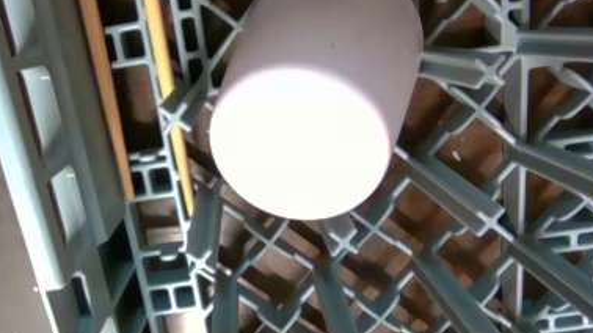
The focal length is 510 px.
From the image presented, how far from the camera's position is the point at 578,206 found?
27.3 centimetres

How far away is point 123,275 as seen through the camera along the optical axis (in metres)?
0.246

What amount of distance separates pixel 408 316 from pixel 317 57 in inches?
8.13

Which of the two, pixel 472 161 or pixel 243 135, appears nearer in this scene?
pixel 243 135

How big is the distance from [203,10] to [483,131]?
15.4 cm

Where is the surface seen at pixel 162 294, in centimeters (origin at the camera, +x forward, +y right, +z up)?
(27.2, -7.4, -7.1)

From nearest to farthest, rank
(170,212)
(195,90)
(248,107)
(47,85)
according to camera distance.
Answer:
(248,107), (47,85), (195,90), (170,212)

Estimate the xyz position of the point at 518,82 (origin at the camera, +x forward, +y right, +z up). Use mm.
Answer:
(257, 103, 39)

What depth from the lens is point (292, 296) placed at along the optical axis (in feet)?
0.934

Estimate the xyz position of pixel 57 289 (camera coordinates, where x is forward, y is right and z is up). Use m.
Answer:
(0.174, -0.087, -0.045)

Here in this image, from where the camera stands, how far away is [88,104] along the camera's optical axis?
0.735ft

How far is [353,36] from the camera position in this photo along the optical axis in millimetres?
164

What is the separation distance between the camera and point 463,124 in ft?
0.838

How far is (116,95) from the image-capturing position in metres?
0.251

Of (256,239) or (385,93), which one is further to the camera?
(256,239)

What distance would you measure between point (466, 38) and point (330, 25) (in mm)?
117

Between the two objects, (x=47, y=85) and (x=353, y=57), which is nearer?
(x=353, y=57)

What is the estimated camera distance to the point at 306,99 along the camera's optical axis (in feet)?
0.497

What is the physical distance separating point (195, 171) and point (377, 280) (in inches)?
4.83

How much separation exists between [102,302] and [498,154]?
21.1cm

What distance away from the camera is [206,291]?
10.88 inches

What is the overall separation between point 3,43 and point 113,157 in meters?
0.094

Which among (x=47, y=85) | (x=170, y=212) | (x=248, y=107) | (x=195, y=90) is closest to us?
(x=248, y=107)
